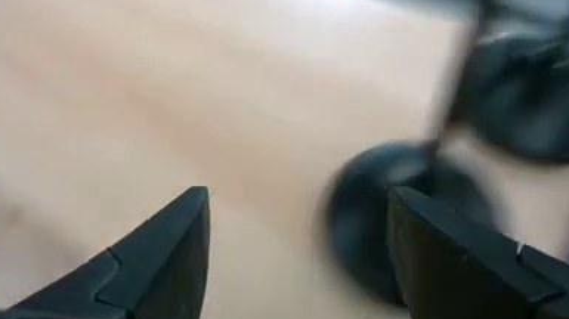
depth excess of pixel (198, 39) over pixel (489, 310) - 19.0 cm.
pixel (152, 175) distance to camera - 21.8 cm.
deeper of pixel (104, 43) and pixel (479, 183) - Pixel (104, 43).
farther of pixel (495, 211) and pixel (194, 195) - Pixel (495, 211).
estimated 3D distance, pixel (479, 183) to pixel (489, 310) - 13.7 cm.
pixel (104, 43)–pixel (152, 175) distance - 9.8 cm.
